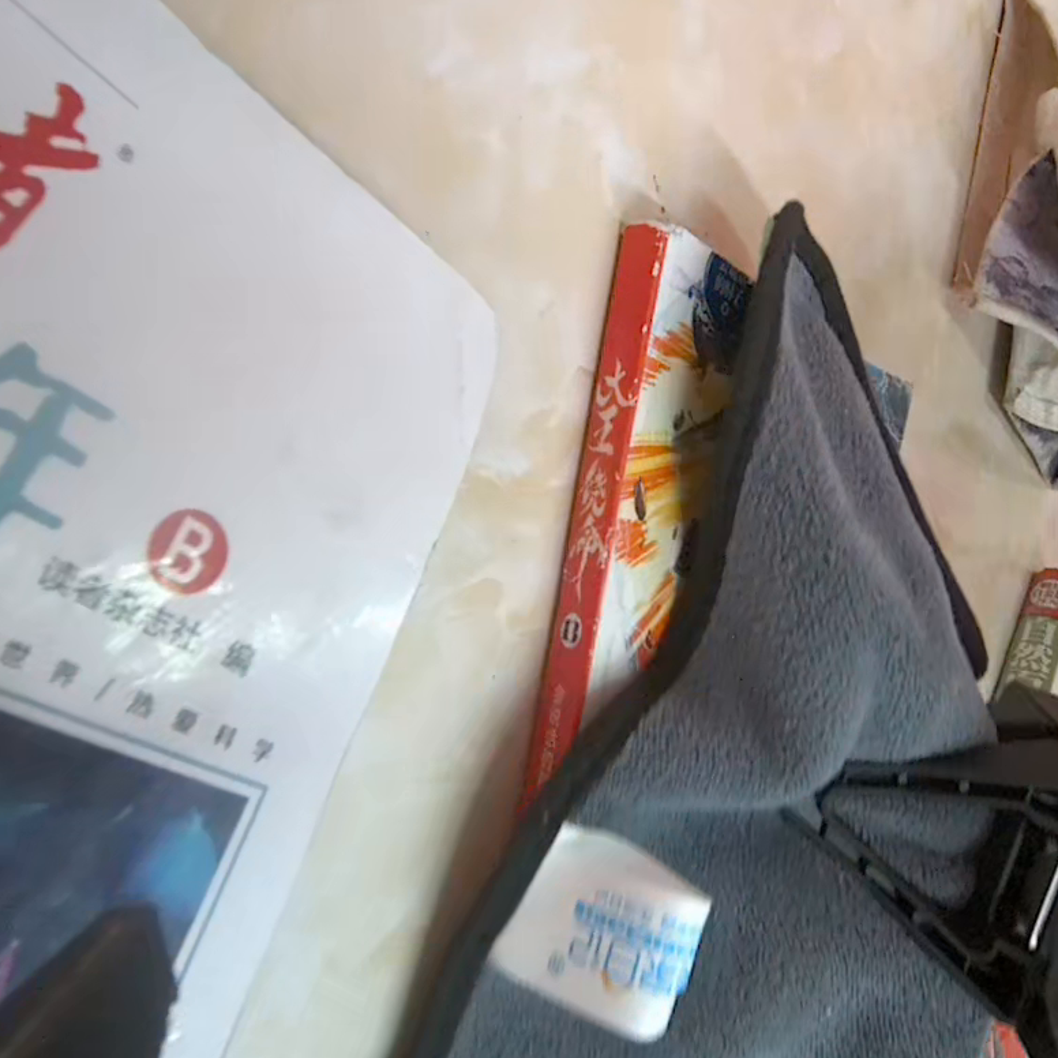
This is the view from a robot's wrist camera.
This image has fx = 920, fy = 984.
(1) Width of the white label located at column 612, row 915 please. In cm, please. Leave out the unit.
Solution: 4.3
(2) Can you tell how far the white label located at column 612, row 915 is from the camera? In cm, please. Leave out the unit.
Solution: 20.3
